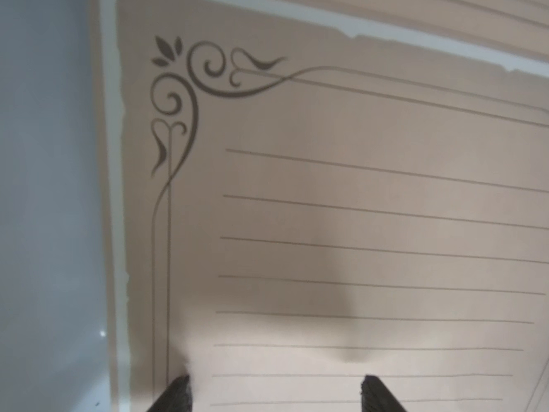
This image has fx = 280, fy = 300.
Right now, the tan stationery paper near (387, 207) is 2.7 in from the gripper tips.
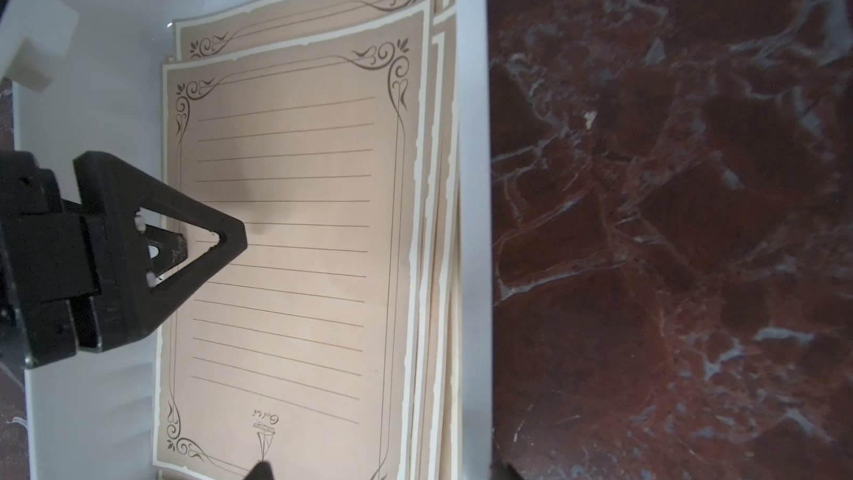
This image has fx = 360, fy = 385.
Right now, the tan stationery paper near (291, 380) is 4.8 in from the gripper tips.
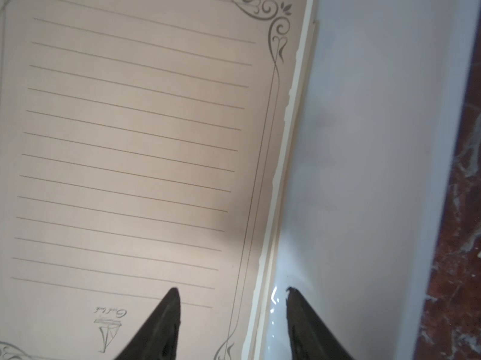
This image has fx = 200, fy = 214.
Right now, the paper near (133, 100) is 4.5 in from the gripper tips.
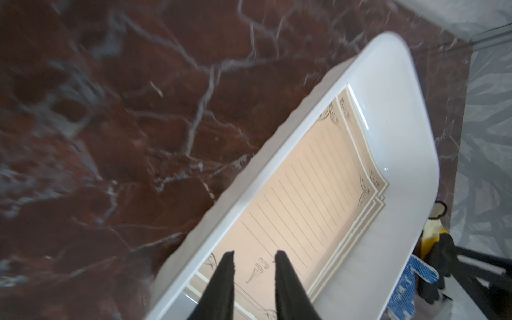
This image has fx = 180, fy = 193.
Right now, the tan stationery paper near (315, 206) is 6.7 in from the gripper tips.
